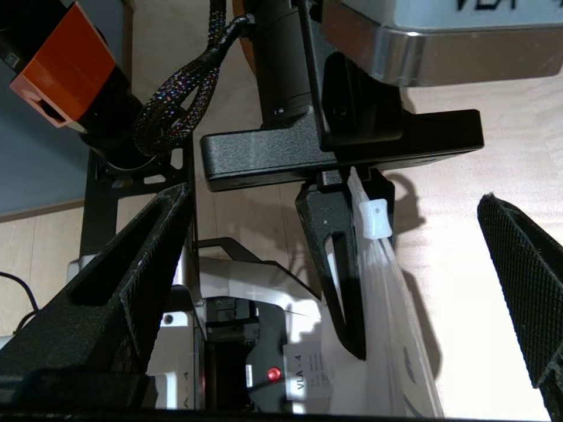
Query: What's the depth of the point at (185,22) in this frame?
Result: Roughly 60.9 in from the viewpoint.
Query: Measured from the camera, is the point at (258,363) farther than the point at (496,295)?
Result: Yes.
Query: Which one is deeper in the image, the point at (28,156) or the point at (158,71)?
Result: It's the point at (158,71).
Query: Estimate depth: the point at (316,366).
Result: Its depth is about 29.1 in.
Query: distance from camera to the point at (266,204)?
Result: Estimated at 46.4 in.
